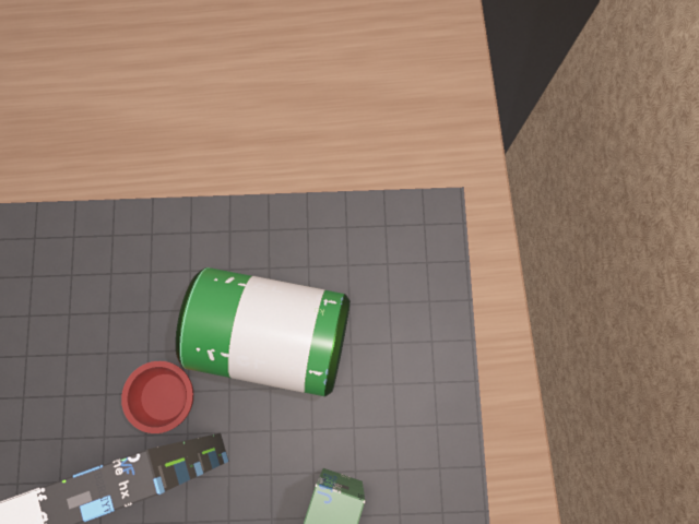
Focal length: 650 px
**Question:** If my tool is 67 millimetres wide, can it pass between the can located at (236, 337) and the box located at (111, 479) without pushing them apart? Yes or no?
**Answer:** No.

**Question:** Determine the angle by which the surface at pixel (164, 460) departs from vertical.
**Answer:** 0°.

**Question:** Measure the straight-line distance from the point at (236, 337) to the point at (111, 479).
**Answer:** 138 millimetres.

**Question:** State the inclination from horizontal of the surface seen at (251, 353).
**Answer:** 30°.

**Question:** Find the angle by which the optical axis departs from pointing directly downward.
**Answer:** 12°.

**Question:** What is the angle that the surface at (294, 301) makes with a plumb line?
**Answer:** 56°.

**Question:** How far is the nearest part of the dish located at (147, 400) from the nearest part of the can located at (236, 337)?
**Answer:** 8 millimetres.

